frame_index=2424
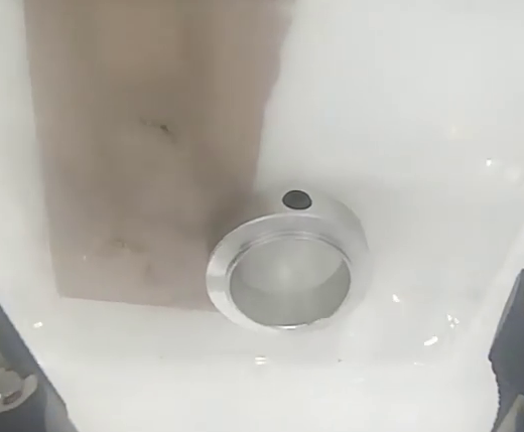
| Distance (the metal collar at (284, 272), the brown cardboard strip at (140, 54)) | 7.9 cm |
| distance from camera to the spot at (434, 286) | 16.6 cm |
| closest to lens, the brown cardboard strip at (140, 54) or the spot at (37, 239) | the brown cardboard strip at (140, 54) |
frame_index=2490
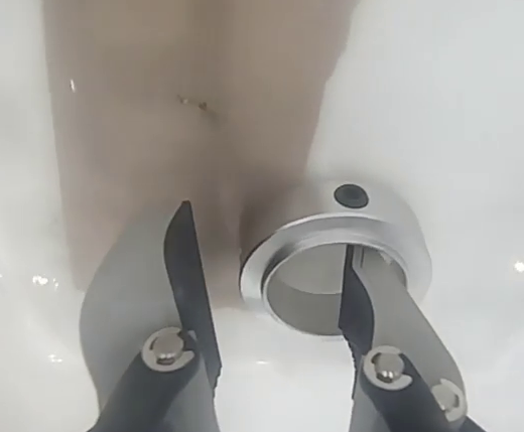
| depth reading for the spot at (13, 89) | 10.9 cm |
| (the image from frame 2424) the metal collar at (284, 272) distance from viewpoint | 16.0 cm |
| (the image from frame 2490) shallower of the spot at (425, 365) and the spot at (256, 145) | the spot at (425, 365) |
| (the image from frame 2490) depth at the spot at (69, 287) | 15.1 cm |
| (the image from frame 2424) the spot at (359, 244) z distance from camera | 13.8 cm |
